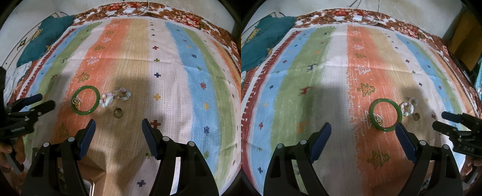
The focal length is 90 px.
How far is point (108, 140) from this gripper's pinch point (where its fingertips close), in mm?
57

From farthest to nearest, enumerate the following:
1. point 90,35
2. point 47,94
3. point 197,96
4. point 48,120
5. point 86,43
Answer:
point 90,35
point 86,43
point 47,94
point 48,120
point 197,96

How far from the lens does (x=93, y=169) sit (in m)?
0.135

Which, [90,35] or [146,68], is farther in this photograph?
[90,35]

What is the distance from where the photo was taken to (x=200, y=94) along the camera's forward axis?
0.543ft

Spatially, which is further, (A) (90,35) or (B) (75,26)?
(B) (75,26)

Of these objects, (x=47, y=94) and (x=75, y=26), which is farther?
(x=75, y=26)

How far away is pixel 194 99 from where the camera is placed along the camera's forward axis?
163 mm

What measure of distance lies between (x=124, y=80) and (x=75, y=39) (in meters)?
0.404

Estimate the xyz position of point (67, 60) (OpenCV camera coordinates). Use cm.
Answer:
(-20.3, -14.7, 29.3)

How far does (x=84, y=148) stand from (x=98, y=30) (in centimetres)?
51.2

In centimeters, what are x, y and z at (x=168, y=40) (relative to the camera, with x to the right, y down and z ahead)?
(18.1, -21.9, 26.6)

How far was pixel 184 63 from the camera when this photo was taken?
0.210 m

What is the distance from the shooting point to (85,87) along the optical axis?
22.2 centimetres

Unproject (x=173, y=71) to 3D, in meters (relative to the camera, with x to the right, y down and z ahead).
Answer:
(0.137, -0.069, 0.202)

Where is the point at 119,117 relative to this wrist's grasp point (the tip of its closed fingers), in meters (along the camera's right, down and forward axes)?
(-0.002, -0.001, 0.049)

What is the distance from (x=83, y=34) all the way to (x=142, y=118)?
19.80 inches

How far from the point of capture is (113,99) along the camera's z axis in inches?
7.74

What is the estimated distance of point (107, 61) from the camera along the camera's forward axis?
0.251 m

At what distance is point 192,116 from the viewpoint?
14.9 centimetres

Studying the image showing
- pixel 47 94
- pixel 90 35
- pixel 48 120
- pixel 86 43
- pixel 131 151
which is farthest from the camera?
pixel 90 35

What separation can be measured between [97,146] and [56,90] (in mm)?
209

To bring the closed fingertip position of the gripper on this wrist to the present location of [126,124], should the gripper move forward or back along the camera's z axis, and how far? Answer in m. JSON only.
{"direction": "forward", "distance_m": 0.040}

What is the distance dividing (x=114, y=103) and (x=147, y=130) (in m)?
0.107

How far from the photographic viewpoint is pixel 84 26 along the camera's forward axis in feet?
1.500

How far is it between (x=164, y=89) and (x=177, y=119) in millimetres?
73

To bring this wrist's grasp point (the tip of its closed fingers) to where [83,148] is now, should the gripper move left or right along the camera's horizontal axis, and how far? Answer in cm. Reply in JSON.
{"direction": "left", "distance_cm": 3.4}
